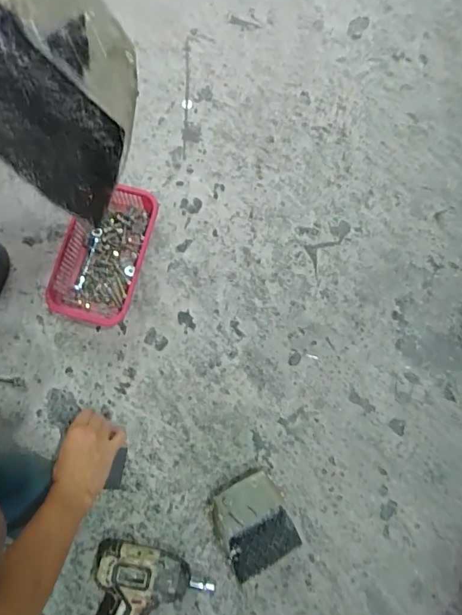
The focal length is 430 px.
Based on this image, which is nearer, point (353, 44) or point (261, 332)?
point (261, 332)

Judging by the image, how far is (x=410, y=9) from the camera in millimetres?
885

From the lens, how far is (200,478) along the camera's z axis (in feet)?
2.18

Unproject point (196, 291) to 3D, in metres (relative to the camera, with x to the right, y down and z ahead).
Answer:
(-0.059, -0.025, 0.735)

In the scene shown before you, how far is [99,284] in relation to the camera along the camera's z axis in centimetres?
72.4

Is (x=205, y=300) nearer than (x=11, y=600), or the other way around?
(x=11, y=600)

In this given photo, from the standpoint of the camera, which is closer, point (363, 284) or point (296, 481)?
point (296, 481)

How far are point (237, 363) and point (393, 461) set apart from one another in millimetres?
291

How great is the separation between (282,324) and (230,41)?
556 mm

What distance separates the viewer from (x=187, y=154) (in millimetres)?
791

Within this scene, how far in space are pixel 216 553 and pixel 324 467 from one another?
0.689 feet

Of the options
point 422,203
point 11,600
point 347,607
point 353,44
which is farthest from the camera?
point 353,44

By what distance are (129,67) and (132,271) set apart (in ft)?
1.54

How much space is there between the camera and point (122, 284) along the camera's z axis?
72.7 cm

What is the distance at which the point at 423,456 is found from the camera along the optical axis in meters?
0.68

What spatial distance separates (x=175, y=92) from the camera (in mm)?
823

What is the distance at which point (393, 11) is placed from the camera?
34.71 inches

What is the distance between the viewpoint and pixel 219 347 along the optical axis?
71.1 centimetres

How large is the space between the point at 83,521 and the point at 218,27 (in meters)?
0.92

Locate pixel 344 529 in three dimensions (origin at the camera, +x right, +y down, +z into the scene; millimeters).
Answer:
(175, 345, 652)

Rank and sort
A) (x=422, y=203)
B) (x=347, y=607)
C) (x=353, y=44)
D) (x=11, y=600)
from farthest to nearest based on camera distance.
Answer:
(x=353, y=44) → (x=422, y=203) → (x=347, y=607) → (x=11, y=600)

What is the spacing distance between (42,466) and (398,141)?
0.82 m

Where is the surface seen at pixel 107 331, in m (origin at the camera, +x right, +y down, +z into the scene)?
(-0.207, 0.041, 0.717)
